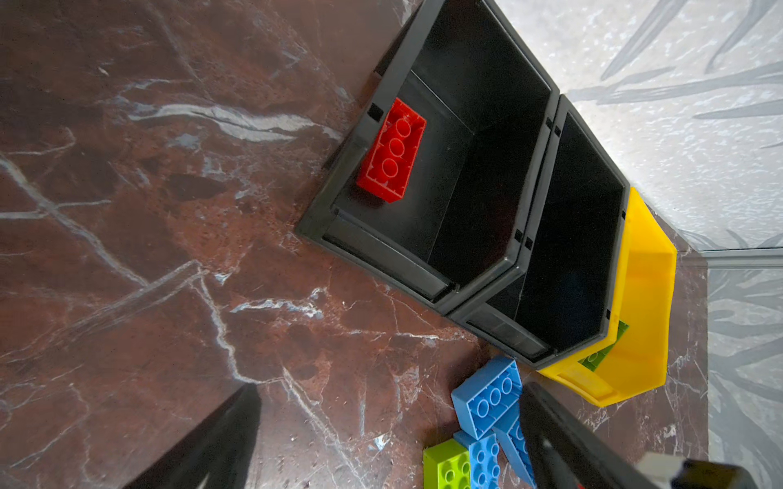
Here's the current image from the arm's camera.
Up-down offset from the TCP line to the small red plastic brick at [387, 165], per the wrist camera?

Up: 1.8 in.

Up-down offset from the TCP line to the lime green brick at [447, 461], per the wrist camera?

Down: 5.7 in.

In the photo, does the lime green brick at [447, 461] appear to the left of the hand?

No.

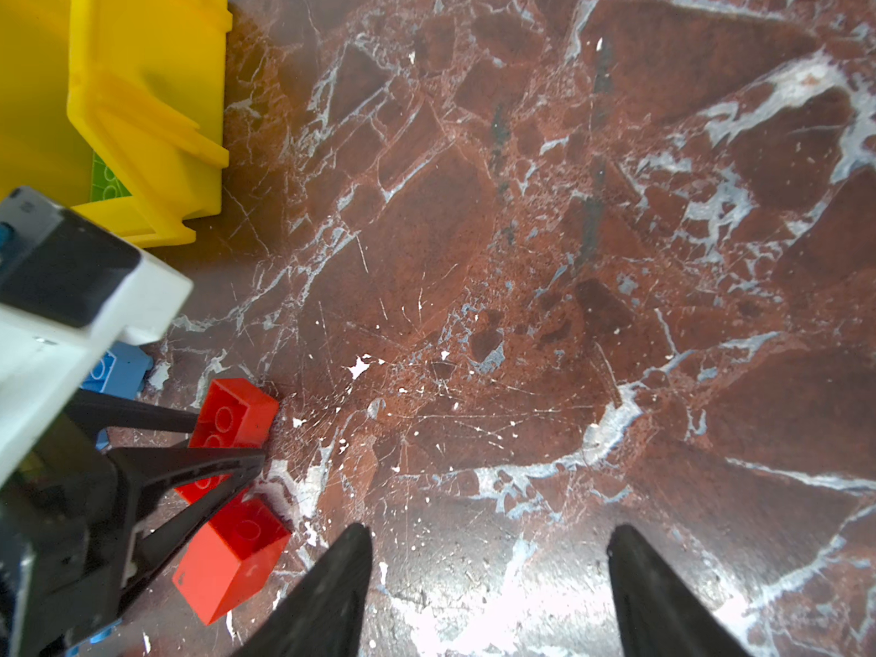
Up-down offset from the TCP line to the red lego at [235, 549], per the wrist camera?

Down: 3.5 in.

Up-down offset from the TCP line to the yellow bin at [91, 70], per the wrist camera?

Up: 4.3 in.

In the photo, does the red lego at [235, 549] appear to the left of the hand?

Yes.

